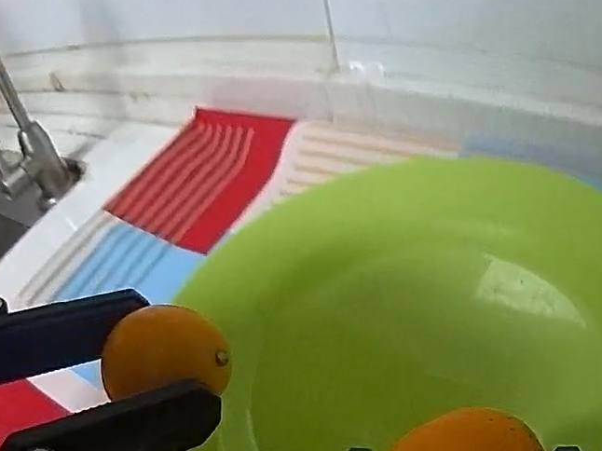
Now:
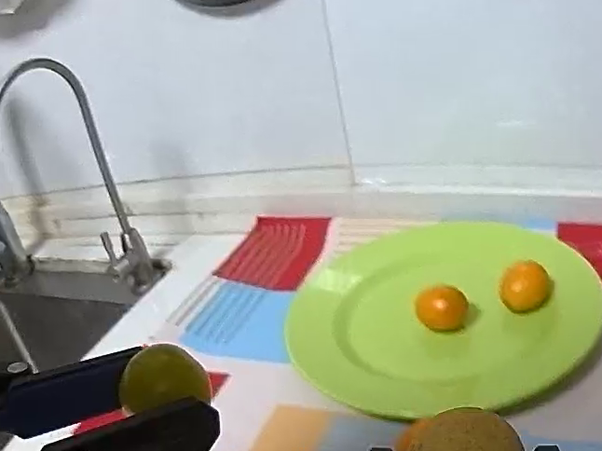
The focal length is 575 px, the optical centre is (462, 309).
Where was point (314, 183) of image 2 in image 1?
[279, 62]
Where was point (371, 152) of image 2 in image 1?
[363, 19]
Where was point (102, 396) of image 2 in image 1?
moved
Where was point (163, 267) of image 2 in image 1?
[78, 172]
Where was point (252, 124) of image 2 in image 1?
out of view
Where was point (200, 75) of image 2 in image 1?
out of view
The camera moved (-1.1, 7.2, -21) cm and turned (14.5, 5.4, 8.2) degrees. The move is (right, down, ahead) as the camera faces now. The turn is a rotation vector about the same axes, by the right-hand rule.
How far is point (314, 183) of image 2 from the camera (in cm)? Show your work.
Same point in image 1: (279, 62)
Lens distortion: too large to triangulate
Estimated depth ≈ 52.4 cm
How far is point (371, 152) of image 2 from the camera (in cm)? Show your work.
Same point in image 1: (363, 19)
Lens distortion: too large to triangulate
Estimated depth ≈ 49.7 cm
